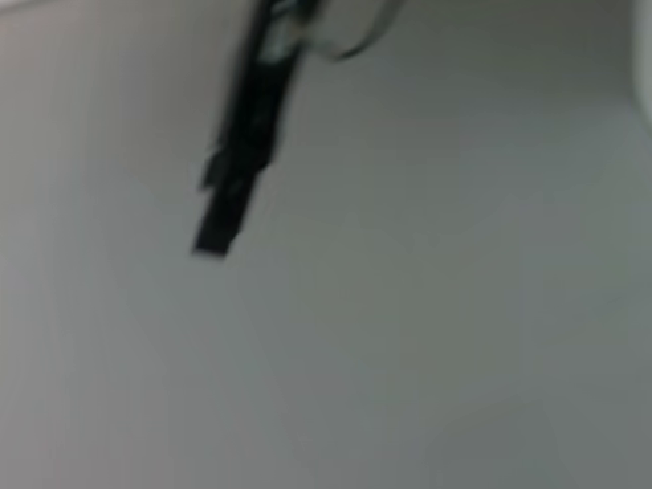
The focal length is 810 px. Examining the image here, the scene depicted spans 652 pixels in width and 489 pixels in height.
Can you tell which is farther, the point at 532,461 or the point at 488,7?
the point at 488,7

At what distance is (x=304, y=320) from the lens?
1.731 feet

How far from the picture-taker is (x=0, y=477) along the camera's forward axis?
506 mm

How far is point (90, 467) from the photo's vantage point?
0.499 metres

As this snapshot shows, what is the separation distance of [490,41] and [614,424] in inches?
12.14

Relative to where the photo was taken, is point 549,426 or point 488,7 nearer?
point 549,426

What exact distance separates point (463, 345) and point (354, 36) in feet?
0.930

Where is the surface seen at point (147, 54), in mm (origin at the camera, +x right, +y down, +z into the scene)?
(-152, -162, 690)

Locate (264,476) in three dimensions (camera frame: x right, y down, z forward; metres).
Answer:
(-0.037, 0.138, 0.475)

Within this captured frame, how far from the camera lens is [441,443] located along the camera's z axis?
46.8 centimetres

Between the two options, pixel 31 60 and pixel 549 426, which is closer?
pixel 549 426

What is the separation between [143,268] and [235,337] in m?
0.094

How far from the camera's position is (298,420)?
49.0 centimetres

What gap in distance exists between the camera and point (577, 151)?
0.563m

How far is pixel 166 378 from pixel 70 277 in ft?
0.388

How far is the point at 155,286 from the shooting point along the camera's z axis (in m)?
0.563

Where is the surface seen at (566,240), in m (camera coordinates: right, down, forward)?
(0.153, -0.002, 0.527)

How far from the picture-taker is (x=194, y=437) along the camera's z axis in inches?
19.56

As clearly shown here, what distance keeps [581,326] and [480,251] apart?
0.079 m

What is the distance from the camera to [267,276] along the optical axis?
0.551 m

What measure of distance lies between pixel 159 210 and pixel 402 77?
210mm
